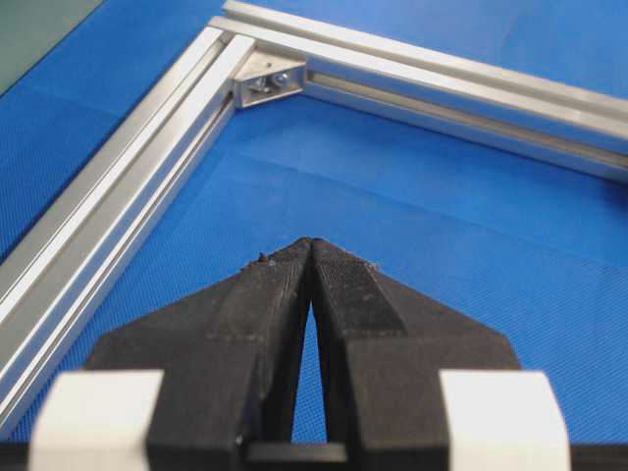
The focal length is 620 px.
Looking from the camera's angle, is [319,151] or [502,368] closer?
[502,368]

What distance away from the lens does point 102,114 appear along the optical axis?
32.9cm

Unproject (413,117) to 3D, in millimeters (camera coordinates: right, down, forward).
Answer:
(58, -60, 328)

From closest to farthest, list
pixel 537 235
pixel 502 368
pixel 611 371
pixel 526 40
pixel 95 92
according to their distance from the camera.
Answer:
1. pixel 502 368
2. pixel 611 371
3. pixel 537 235
4. pixel 95 92
5. pixel 526 40

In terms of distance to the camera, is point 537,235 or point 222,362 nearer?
point 222,362

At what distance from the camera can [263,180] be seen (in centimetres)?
30.4

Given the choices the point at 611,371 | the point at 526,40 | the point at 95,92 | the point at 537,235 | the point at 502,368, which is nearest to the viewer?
the point at 502,368

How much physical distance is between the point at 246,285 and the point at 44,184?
22.5 centimetres

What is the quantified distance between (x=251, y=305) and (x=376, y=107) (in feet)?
0.84

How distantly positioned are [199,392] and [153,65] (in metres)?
0.32

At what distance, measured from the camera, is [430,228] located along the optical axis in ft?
0.95

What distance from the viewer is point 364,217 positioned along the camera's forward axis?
292 mm

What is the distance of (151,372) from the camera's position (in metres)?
0.07

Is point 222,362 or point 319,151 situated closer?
point 222,362

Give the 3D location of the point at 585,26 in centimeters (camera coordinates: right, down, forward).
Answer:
(18.5, -13.4, 40.7)

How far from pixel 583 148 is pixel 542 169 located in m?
0.02

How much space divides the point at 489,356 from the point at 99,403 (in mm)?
42

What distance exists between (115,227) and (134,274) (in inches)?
1.00

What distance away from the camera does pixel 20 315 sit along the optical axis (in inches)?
8.84

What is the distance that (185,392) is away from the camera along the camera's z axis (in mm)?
65

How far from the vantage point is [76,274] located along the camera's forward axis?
0.23 meters

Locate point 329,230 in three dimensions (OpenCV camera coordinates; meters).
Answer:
(0.012, -0.001, 0.286)

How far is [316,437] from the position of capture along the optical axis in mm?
223
